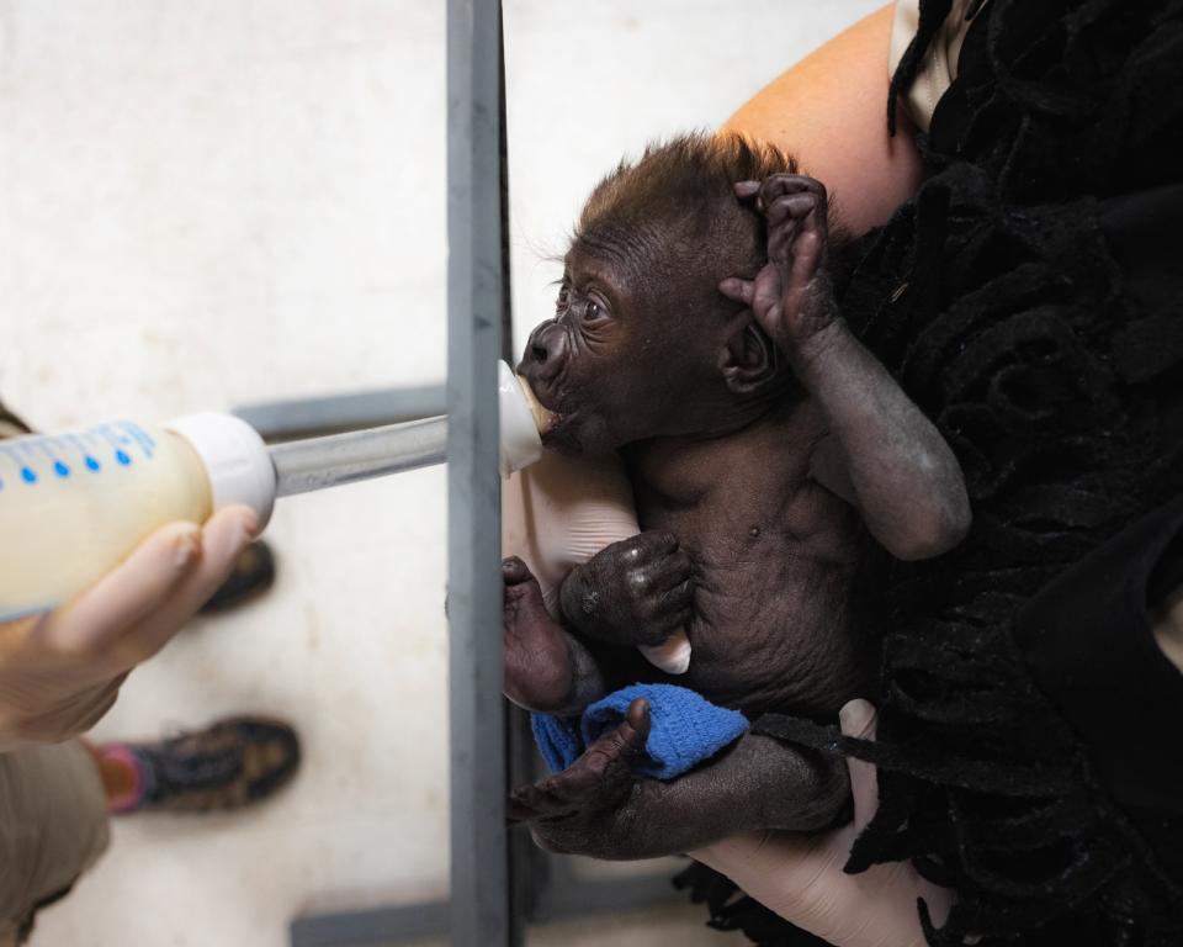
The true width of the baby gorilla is 189 millimetres.
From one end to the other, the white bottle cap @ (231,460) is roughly 44 millimetres.
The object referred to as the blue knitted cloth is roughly 91 millimetres long.
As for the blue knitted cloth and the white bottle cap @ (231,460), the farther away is the blue knitted cloth.
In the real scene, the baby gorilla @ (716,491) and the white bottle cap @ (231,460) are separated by 271 millimetres, point to point.
